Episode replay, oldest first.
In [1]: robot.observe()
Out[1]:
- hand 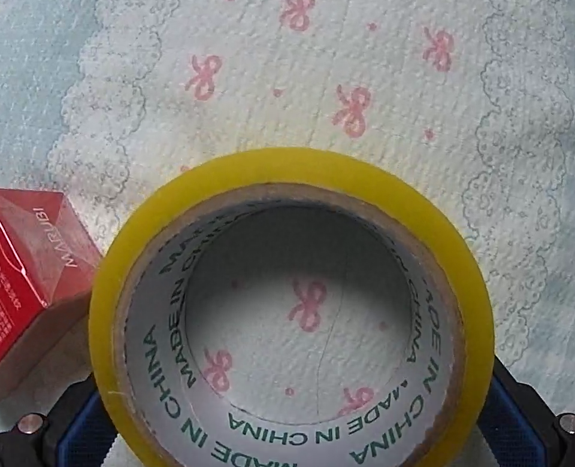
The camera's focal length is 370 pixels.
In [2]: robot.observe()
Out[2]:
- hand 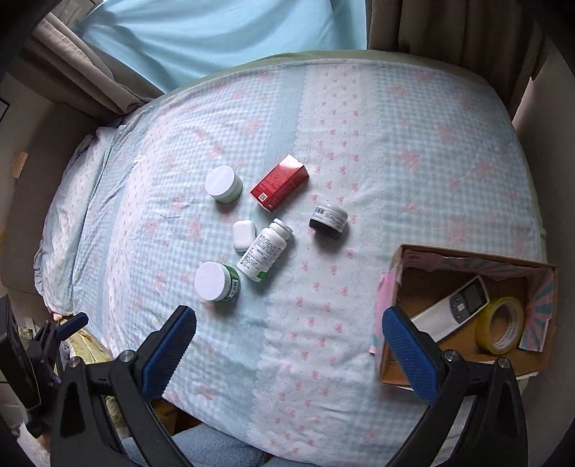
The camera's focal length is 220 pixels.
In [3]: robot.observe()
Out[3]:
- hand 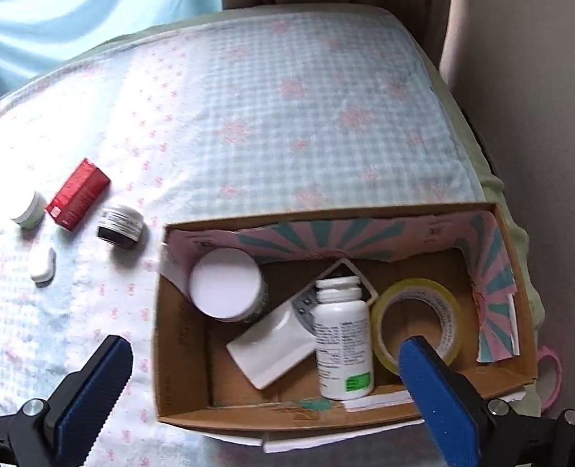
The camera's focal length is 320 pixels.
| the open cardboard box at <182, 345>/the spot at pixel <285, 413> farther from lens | the open cardboard box at <182, 345> |
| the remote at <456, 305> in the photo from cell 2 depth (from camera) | 10.4 in |
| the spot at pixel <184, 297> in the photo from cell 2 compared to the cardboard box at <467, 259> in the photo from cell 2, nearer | the cardboard box at <467, 259> in the photo from cell 2 |
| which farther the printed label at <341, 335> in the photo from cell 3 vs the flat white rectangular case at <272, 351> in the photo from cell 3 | the flat white rectangular case |
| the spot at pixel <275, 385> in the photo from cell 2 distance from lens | 13.3 in |
